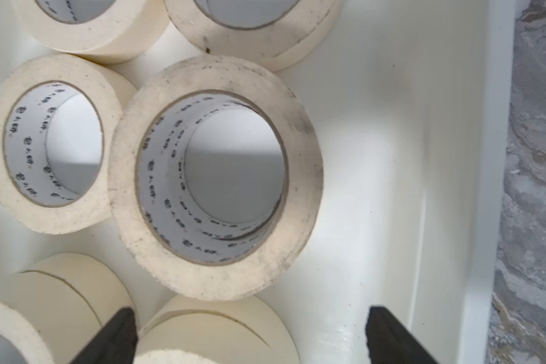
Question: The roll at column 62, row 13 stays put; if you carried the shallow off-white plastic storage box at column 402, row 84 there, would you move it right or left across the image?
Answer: left

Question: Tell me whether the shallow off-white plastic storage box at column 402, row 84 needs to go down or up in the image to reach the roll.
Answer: up

